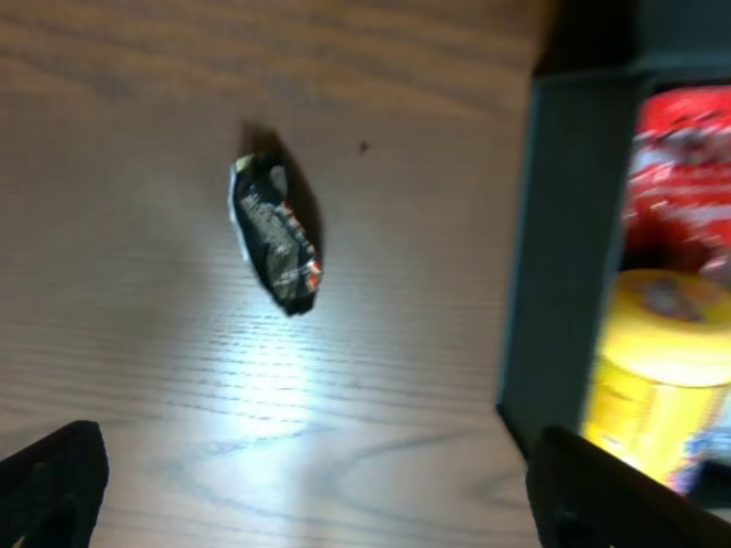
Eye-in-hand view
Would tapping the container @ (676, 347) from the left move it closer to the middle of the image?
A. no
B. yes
A. no
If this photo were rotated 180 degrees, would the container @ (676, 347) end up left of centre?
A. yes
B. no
A. yes
